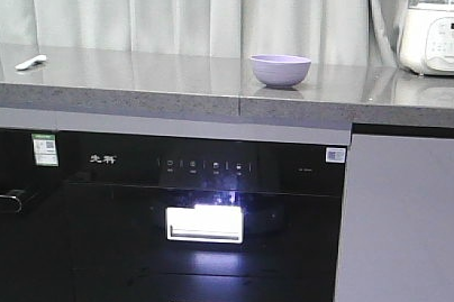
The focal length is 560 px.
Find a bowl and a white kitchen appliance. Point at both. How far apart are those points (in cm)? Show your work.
Bowl: at (275, 70), depth ≈ 119.6 cm
White kitchen appliance: at (443, 30), depth ≈ 142.6 cm
Offset across the image ≈ 44.7 cm
Depth offset = 142.6 - 119.6 = 23.0 cm
Straight-line distance = √(offset across the image² + depth offset²) = √(44.7² + 23.0²) = 50.3 cm
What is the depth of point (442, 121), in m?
1.10
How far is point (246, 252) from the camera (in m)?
1.22
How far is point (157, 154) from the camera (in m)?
1.13
